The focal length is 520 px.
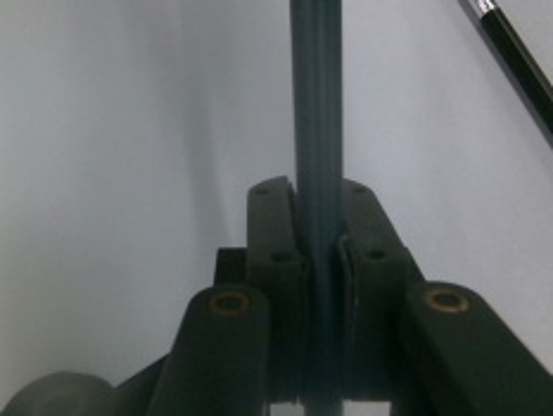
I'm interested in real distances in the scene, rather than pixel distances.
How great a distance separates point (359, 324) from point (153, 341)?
8.3 centimetres

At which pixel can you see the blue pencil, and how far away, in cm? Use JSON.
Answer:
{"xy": [316, 84], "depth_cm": 7.3}

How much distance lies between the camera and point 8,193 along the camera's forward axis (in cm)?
15.6

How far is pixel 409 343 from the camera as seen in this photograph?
2.68 inches

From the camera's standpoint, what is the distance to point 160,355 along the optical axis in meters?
0.142

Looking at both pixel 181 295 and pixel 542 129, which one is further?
pixel 542 129

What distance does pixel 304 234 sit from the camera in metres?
0.083

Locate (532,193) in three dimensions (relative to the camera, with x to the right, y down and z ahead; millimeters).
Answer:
(79, -5, 160)

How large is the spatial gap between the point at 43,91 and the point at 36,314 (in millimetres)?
74

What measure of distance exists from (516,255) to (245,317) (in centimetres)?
11.4

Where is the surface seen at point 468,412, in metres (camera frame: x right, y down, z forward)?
(0.019, 0.020, 0.053)

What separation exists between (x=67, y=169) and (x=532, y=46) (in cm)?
16.2

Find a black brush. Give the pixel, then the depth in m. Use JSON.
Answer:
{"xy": [547, 108], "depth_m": 0.165}

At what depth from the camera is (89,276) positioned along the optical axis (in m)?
0.148

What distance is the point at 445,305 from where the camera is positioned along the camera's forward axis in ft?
0.232

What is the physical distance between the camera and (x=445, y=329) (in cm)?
6.5

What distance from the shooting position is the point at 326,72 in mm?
73

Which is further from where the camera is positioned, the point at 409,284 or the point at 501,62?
the point at 501,62

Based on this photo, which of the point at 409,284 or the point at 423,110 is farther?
the point at 423,110
